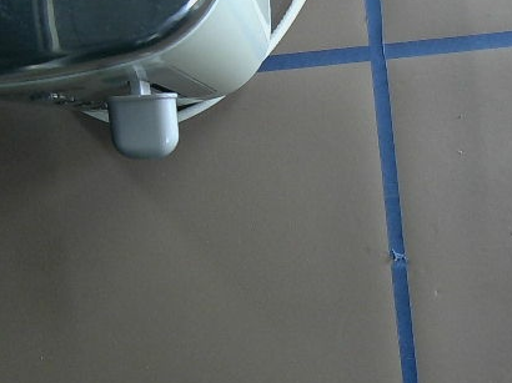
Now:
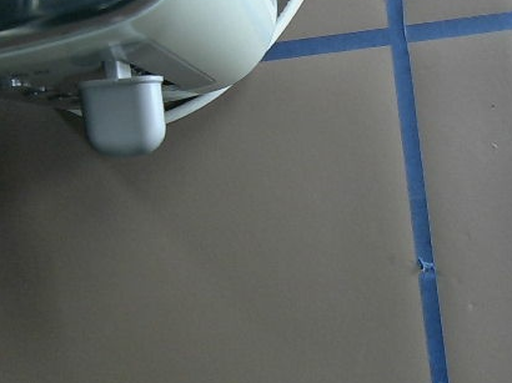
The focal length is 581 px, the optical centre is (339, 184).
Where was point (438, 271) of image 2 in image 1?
[409, 261]
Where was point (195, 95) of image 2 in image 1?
[197, 101]
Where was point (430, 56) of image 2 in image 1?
[405, 72]
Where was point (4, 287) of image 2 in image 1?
[21, 269]
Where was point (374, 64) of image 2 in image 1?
[355, 77]
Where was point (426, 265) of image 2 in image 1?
[398, 255]
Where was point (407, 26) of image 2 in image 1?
[386, 45]
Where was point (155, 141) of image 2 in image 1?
[170, 147]
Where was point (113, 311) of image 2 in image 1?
[118, 291]
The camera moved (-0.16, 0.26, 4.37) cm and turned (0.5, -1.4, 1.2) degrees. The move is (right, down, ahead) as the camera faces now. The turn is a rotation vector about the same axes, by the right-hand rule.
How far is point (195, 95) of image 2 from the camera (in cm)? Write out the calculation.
Match in image 1: (197, 101)
Lens distortion: small
Corrected for the turn = (197, 101) rotated by (-0.5, 1.4, -1.2) degrees = (210, 109)
Shift in x = 210 - 195 = 15 px
Pixels from centre = 210 - 339 = -129 px
Depth = (focal length * move right - pixels from centre * move ahead) / shift = (581 * (-0.16) - (-129) * 4.37) / 15 = (-92.96 - (-563.73)) / 15 = 470.77 / 15 = 31.4 cm
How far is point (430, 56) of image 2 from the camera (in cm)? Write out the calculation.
Match in image 1: (405, 72)
Lens distortion: small
Corrected for the turn = (405, 72) rotated by (-0.5, 1.4, -1.2) degrees = (417, 75)
Shift in y = 75 - 56 = 19 px
Pixels from centre = 75 - 184 = -109 px
Depth = (focal length * move down - pixels from centre * move ahead) / shift = (581 * 0.26 - (-109) * 4.37) / 19 = (151.06 - (-476.33)) / 19 = 627.39 / 19 = 33.0 cm
